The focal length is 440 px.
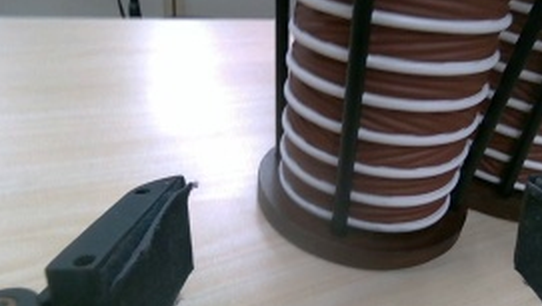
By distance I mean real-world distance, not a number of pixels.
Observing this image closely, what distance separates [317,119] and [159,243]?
9.9cm

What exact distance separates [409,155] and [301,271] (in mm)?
66

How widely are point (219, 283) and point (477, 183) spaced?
0.147 metres

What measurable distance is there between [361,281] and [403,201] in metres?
0.038

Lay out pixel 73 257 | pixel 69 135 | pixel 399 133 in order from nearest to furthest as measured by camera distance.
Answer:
pixel 73 257 → pixel 399 133 → pixel 69 135

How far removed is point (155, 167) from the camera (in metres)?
0.241

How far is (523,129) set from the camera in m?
0.205

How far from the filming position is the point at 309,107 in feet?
0.568

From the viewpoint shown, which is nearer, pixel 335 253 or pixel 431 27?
pixel 431 27

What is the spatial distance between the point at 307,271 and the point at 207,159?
0.323 feet

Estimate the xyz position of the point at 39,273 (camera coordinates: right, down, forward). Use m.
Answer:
(-0.088, 0.046, 0.171)

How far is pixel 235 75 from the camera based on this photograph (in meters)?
0.370

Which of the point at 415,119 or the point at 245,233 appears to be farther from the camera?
the point at 245,233

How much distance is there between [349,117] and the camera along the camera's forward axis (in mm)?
155

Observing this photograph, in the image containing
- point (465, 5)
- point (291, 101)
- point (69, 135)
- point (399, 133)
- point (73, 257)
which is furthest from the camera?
point (69, 135)

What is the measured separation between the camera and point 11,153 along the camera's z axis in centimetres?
24.1

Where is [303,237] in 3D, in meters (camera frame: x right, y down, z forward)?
(0.014, 0.036, 0.187)

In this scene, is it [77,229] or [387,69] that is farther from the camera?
[77,229]

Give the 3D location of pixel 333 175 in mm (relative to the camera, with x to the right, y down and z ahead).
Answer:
(26, 9, 177)

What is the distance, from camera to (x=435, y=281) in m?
0.180

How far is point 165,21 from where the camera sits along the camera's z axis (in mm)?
491

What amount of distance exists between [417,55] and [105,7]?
1.520m

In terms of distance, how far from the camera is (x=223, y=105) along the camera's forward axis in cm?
31.8
